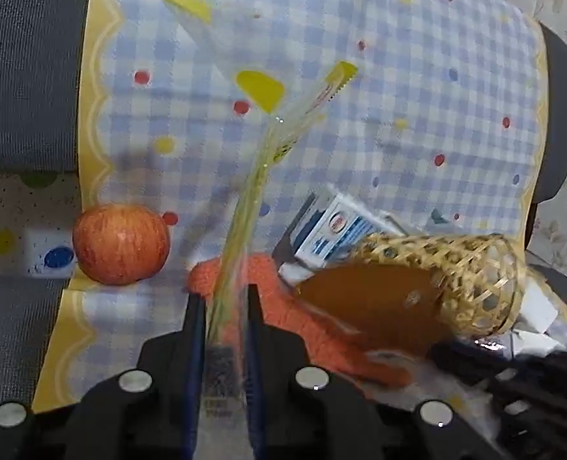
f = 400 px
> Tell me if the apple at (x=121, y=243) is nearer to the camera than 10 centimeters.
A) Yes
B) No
B
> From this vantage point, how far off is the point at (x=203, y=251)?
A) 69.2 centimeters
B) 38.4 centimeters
B
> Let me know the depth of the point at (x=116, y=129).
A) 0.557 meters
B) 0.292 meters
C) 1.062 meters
B
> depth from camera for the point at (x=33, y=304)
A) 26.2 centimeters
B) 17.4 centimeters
A
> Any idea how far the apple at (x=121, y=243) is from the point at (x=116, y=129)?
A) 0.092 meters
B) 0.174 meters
A
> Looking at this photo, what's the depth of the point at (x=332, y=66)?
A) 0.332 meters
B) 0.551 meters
A
